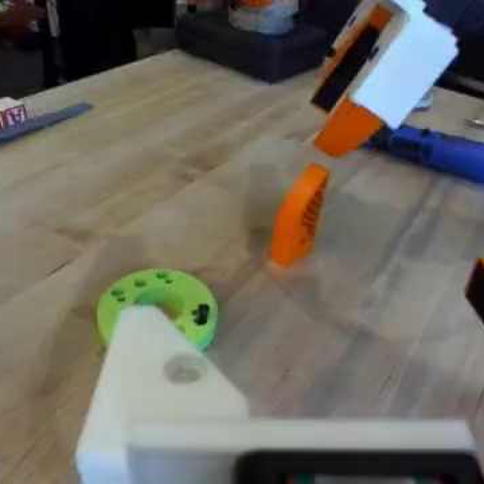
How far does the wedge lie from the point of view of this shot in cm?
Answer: approximately 41.7 cm
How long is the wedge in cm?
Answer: approximately 9.4 cm
